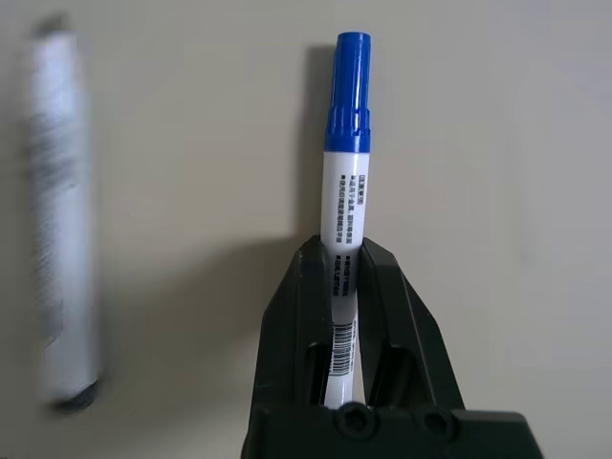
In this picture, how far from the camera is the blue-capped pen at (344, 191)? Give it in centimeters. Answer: 11.4 centimeters
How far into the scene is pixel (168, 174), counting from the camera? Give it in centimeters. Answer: 11.8 centimeters
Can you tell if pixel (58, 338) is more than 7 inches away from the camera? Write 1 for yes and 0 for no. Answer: 0
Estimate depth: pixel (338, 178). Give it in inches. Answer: 4.5 inches
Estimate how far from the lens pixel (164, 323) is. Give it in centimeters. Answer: 13.0 centimeters
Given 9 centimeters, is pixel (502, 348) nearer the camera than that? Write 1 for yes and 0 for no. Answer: 0
